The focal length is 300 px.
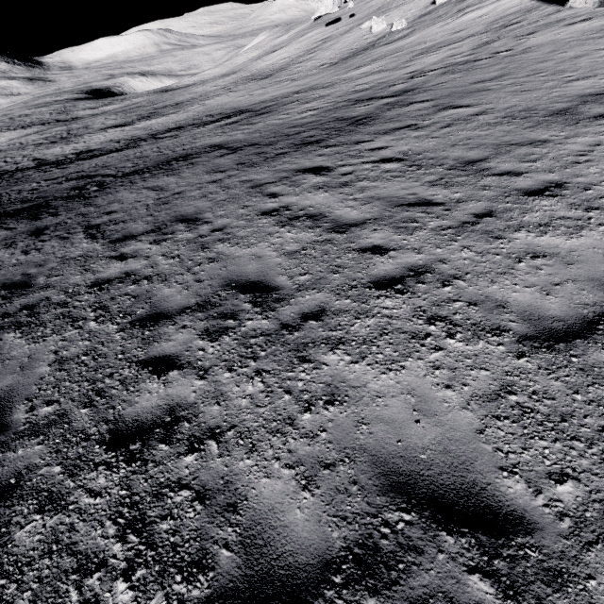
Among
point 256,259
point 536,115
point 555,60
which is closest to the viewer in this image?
point 256,259

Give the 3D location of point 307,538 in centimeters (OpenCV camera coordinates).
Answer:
(4, 202, 258)

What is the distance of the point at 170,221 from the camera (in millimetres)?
8391

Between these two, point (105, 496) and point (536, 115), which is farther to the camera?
point (536, 115)

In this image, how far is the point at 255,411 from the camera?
354 cm

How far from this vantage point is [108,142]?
29.0 m

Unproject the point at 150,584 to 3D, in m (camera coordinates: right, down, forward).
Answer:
(-1.25, 2.33, 2.49)

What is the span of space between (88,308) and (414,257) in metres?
6.12

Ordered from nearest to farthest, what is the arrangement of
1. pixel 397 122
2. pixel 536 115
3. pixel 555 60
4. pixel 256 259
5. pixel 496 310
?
1. pixel 496 310
2. pixel 256 259
3. pixel 536 115
4. pixel 397 122
5. pixel 555 60

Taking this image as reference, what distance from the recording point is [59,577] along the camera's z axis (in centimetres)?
260

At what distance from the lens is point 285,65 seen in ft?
137

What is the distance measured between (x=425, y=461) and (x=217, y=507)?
2028 millimetres

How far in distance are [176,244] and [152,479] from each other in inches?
212

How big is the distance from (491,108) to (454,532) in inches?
499

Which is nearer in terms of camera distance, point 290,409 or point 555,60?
point 290,409

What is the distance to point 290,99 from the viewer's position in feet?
74.4

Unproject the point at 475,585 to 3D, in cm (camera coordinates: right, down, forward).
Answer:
(128, 210, 224)

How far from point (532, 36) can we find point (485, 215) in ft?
57.2

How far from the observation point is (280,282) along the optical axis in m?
5.37

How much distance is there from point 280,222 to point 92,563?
632 centimetres

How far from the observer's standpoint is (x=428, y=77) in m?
15.5

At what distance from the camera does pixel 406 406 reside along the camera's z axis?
3.34 m

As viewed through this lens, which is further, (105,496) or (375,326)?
(375,326)
